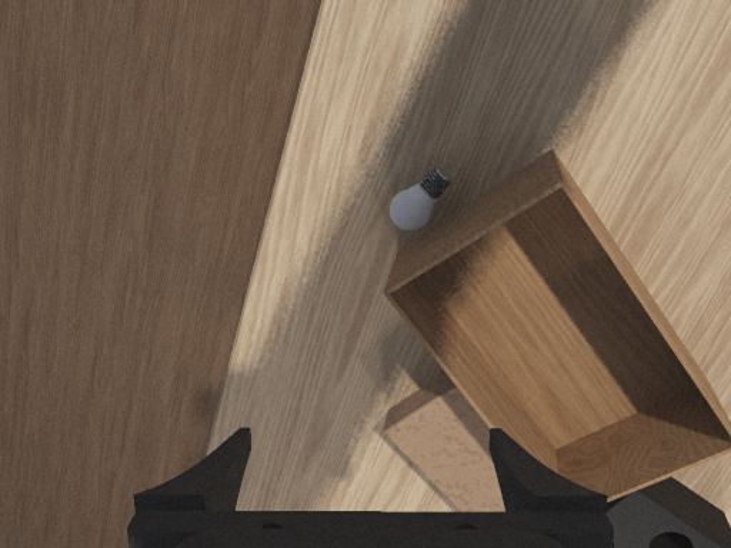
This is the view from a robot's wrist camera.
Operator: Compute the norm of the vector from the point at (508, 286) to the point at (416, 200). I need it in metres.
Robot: 0.069
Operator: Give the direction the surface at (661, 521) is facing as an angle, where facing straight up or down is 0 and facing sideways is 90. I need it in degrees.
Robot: 0
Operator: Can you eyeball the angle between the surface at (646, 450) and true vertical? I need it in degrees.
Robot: 0
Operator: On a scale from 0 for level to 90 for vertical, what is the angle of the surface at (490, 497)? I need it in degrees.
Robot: 0
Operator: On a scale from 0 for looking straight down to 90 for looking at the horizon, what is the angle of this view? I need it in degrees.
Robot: 26
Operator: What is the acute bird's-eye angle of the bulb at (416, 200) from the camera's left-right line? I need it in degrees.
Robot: 50
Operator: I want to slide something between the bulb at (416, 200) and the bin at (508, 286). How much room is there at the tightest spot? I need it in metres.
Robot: 0.006
